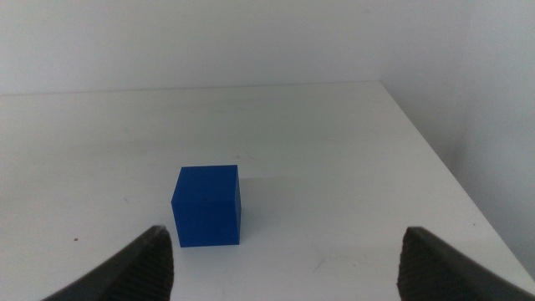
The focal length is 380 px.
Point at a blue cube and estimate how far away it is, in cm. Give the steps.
Position in the image: (205, 203)
Endpoints: (204, 166), (208, 245)
Apparent size = √((208 - 204)² + (245 - 166)²) = 79 px
True size ≈ 6.7 cm
Distance from the camera = focal length · true size / apparent size = 380 · 6.7 / 79 = 32.2 cm
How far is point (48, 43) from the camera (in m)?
0.59
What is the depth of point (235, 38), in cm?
59.5
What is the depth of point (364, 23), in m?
0.59
